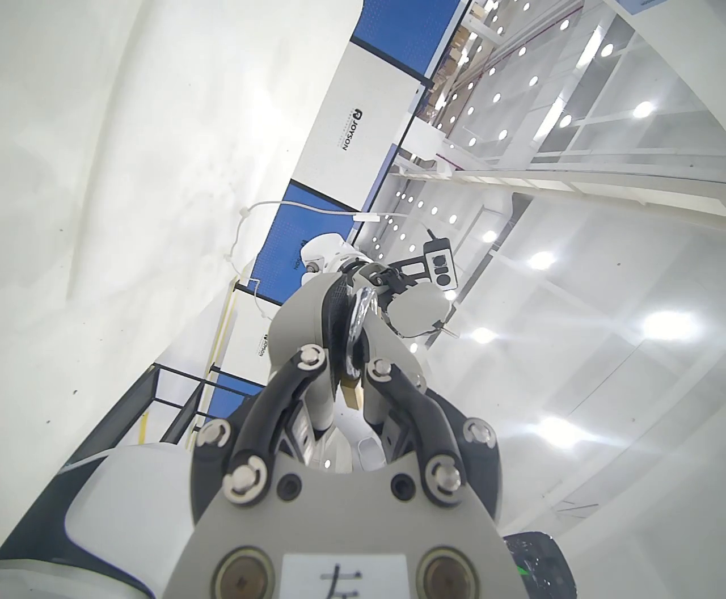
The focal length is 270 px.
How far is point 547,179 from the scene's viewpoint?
640.3 cm

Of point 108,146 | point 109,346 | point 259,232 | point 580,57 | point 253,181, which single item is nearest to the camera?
point 108,146

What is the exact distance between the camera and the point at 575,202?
640.6 cm

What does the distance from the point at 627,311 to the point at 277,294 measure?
20.765 feet

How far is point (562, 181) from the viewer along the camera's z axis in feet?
19.958

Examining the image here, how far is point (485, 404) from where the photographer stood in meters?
7.118

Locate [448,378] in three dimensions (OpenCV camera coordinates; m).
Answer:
(3.048, 2.486, 8.550)

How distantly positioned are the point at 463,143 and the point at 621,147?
5144 millimetres

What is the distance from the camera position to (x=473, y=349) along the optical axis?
316.59 inches

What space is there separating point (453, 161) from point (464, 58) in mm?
4273

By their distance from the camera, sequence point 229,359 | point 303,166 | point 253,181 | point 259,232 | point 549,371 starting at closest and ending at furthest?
point 253,181 → point 259,232 → point 303,166 → point 229,359 → point 549,371

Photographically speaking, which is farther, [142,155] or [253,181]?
[253,181]

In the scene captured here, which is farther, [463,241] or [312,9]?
[463,241]

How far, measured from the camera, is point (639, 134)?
16.896 ft

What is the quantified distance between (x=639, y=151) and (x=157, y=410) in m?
9.379

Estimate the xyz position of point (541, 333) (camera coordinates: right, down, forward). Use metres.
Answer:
(4.507, 0.788, 6.327)

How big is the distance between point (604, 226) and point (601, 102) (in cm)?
349.6

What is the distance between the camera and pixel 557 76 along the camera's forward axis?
709.3 centimetres

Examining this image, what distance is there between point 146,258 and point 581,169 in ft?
28.533

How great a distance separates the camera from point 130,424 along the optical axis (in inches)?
77.81

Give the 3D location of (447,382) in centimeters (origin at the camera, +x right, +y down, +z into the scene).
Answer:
(301.1, 261.2, 854.6)

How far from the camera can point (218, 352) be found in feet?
14.142

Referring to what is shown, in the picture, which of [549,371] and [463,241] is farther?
[463,241]
